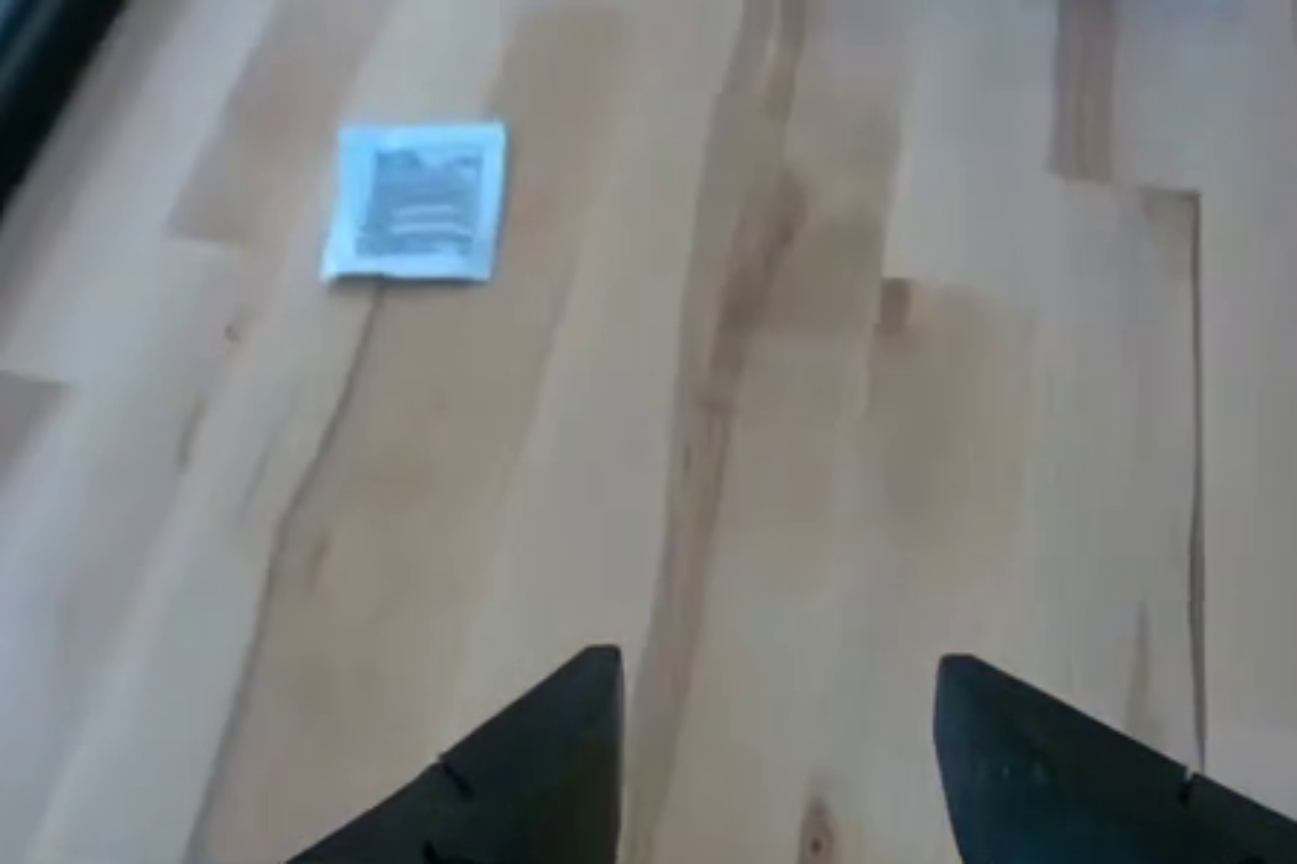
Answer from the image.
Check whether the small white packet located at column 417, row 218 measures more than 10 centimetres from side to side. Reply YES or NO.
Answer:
NO.
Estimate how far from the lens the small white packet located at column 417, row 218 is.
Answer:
The depth is 0.279 metres.
